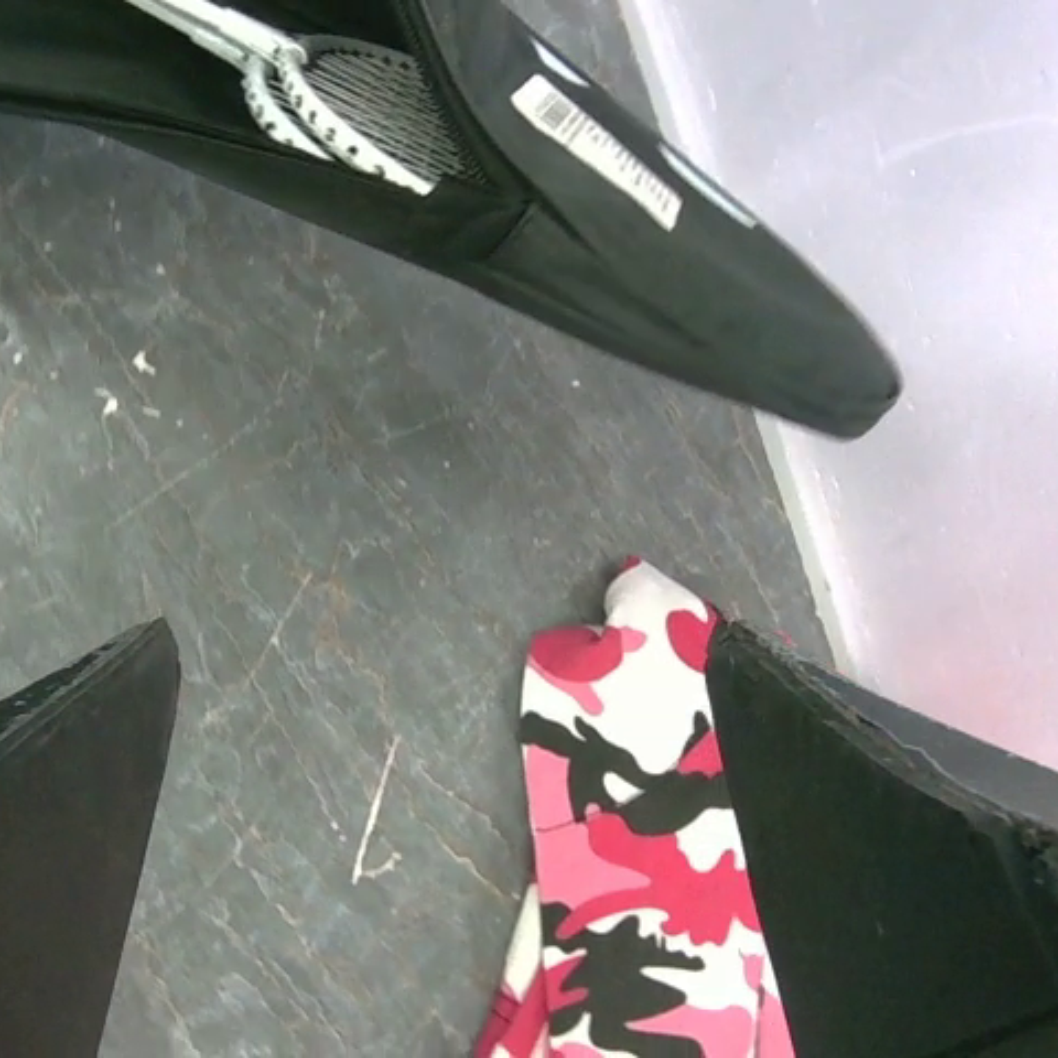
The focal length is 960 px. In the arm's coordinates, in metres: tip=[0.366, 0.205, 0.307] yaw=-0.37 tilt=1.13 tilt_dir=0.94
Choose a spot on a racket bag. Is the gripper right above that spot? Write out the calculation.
Racket bag: pixel (589, 232)
Where the gripper would land: (120, 678)
Offset right in the image: about 0.086 m
Offset up in the image: about 0.124 m
Image right, in the arm's axes = (cos(yaw), sin(yaw)) = (cos(-0.37), sin(-0.37)) = (0.932, -0.362)
Image up, in the arm's axes = (-sin(yaw), cos(yaw)) = (0.362, 0.932)
Move = offset right * image right + offset up * image up = 0.086 * (0.932, -0.362) + 0.124 * (0.362, 0.932) = (0.125, 0.084) m
Target = tip + move = (0.366, 0.205) + (0.125, 0.084) = (0.491, 0.289) m
Distance to move = sqrt(0.125^2 + 0.084^2) = 0.151 m
Lined up (within 0.02 m)? 0.151 >= 0.02, so no
